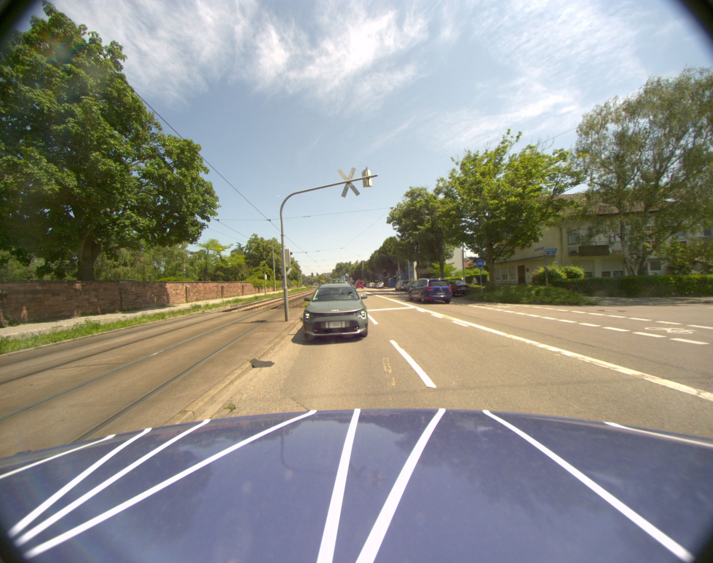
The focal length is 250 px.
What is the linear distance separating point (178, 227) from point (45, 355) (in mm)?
13105

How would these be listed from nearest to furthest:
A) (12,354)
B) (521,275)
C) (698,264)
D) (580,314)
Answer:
(12,354) → (580,314) → (698,264) → (521,275)

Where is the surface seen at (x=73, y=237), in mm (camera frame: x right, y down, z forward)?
(-14127, -2324, 12421)

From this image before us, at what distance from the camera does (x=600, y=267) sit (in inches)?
862

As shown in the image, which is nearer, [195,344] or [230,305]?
[195,344]

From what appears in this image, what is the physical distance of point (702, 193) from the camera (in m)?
12.6

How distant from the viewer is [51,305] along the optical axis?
41.3ft

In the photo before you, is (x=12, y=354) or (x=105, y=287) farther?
(x=105, y=287)

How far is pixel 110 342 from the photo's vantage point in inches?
322

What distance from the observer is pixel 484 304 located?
647 inches

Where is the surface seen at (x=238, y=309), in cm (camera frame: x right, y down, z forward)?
(-909, 190, 1909)

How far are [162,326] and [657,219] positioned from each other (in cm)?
2677

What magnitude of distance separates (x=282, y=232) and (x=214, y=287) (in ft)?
77.7

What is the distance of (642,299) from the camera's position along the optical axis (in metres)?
15.3

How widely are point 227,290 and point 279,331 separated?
27.7 meters

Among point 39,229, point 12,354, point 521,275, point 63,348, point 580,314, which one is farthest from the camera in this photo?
point 521,275

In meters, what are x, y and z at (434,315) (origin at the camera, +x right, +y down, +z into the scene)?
(3.45, 1.42, 11.33)

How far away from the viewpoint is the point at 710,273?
722 inches

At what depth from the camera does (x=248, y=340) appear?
7.58m

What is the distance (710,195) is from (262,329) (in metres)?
24.2

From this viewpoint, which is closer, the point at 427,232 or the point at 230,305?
the point at 230,305

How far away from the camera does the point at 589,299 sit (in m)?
16.1

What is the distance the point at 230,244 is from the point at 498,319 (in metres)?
67.9
